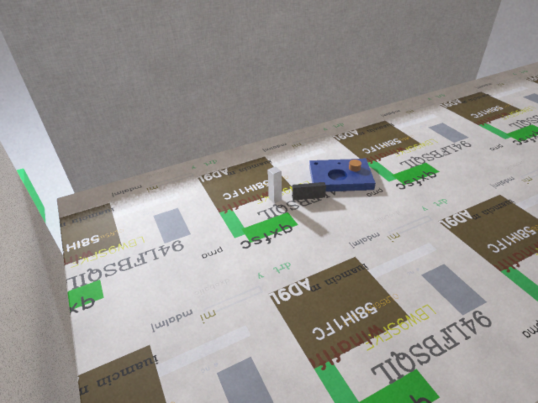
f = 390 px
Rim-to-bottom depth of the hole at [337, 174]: 1.0 centimetres
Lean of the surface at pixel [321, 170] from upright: 90°
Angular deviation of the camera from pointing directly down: 50°
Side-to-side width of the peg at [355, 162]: 2.1 centimetres
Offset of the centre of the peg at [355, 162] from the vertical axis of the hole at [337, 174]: 3.8 centimetres
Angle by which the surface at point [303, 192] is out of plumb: 0°
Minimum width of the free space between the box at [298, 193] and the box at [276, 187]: 1.8 centimetres
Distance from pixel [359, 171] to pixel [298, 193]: 12.7 centimetres
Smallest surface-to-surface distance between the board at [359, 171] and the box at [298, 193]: 0.6 centimetres
